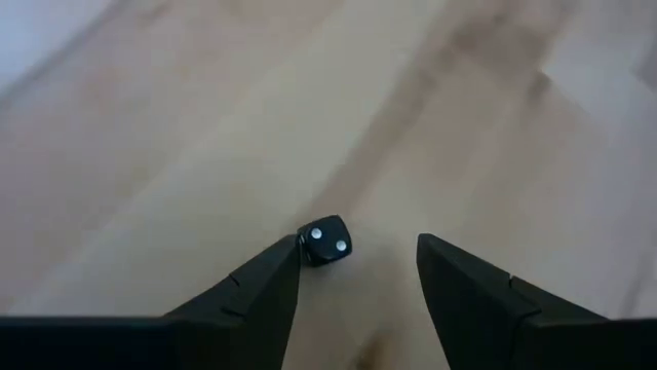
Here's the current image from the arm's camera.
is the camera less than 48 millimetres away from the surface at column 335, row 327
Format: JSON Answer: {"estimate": false}
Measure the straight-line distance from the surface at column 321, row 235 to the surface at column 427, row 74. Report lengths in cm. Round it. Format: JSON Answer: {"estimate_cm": 9}
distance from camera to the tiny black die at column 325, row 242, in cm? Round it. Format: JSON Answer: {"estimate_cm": 11}
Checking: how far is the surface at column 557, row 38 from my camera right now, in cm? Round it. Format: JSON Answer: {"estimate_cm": 17}
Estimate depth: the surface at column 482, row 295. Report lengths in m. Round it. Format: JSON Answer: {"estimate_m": 0.07}
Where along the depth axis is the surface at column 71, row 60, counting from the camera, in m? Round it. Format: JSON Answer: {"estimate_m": 0.11}
